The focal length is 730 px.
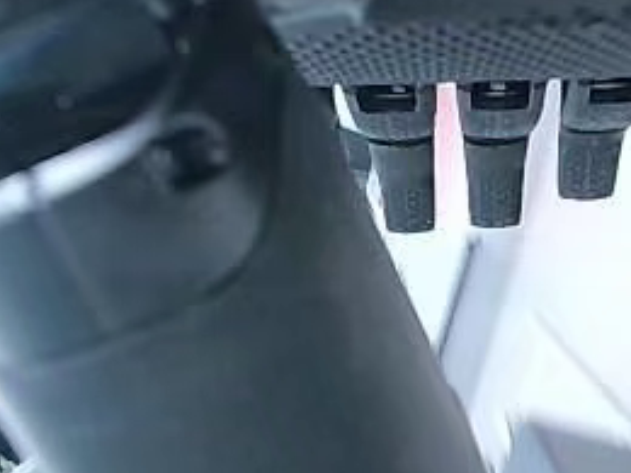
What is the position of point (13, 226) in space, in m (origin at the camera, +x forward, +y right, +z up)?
(0.057, -0.022, 0.001)

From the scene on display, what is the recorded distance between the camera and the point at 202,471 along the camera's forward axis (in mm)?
69

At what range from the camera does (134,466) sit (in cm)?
6.9

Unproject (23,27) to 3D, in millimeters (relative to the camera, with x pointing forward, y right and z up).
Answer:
(57, -21, 15)

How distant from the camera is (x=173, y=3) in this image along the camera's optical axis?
58mm

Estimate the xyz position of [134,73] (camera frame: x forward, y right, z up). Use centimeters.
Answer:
(5.8, -1.3, 1.2)

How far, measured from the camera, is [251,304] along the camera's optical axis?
0.207 ft

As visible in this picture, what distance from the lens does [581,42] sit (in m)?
0.08

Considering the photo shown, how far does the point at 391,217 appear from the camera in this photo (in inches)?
6.17

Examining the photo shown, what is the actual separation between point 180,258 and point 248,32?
0.062 ft

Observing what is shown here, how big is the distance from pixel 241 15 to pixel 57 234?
23 mm

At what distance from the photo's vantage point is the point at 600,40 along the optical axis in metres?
0.08

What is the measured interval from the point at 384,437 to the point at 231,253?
0.03 metres

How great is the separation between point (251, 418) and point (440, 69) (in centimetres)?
5.0

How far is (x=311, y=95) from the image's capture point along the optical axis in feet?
0.22

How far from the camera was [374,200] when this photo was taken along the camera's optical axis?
0.517 ft
